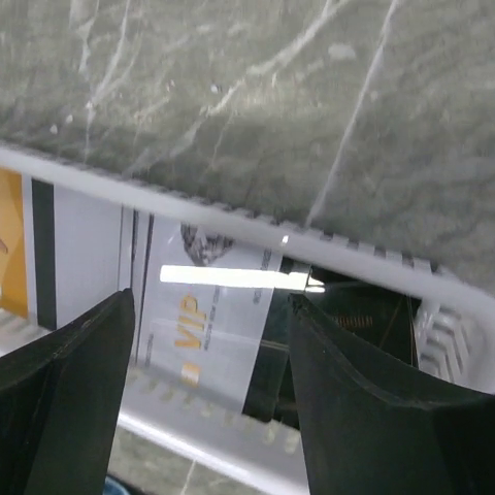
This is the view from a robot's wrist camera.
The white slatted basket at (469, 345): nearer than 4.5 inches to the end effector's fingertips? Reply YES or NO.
YES

